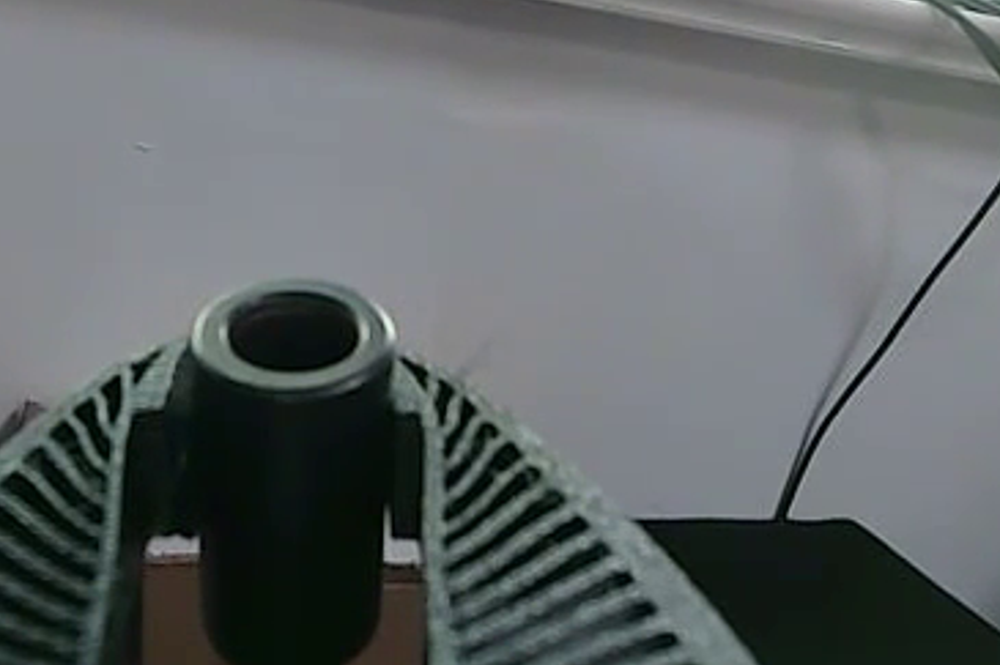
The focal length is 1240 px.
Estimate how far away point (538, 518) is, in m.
0.104
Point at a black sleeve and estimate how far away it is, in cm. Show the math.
Position in the image: (289, 472)
Endpoints: (175, 477), (394, 482)
Size in pixels = √((394 - 175)² + (482 - 477)²) = 219 px
Physical size ≈ 2.2 cm
Distance = focal length × physical size / size in pixels = 1240 × 2.2 / 219 = 12.5 cm
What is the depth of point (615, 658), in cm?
8.7
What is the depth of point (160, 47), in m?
0.480
